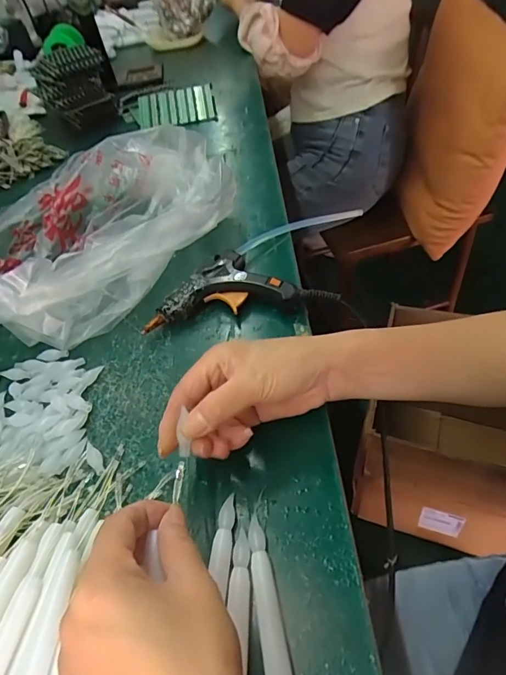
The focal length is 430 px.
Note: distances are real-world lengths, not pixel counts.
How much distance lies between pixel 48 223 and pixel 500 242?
5.218ft

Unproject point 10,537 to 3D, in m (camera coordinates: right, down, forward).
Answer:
(-0.150, 0.123, 0.268)

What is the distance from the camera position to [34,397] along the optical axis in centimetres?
36.9

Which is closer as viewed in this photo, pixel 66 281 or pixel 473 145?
pixel 66 281

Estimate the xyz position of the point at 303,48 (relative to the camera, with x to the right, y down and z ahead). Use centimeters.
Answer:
(9.6, -55.2, 82.8)

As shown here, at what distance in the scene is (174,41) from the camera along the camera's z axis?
3.262 feet

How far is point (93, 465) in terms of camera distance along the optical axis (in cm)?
31.8

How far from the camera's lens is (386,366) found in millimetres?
313

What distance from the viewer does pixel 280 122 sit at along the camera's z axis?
1.468 meters

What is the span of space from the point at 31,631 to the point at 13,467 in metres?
0.117

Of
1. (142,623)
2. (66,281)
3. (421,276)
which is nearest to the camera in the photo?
(142,623)

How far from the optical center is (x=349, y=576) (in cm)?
25.7

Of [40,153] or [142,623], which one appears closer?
[142,623]

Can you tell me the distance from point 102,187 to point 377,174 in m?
0.675

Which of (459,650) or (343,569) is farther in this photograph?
(459,650)

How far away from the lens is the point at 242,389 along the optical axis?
0.267 m

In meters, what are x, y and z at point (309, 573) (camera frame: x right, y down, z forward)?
(0.034, 0.142, 0.261)

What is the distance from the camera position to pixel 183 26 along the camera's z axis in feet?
3.099

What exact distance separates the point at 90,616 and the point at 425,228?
981 millimetres

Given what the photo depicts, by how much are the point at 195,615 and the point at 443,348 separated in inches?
9.86

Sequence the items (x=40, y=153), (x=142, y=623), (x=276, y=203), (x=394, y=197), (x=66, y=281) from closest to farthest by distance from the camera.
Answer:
(x=142, y=623), (x=66, y=281), (x=276, y=203), (x=40, y=153), (x=394, y=197)

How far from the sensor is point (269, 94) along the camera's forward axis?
5.055ft

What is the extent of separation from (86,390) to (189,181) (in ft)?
0.873
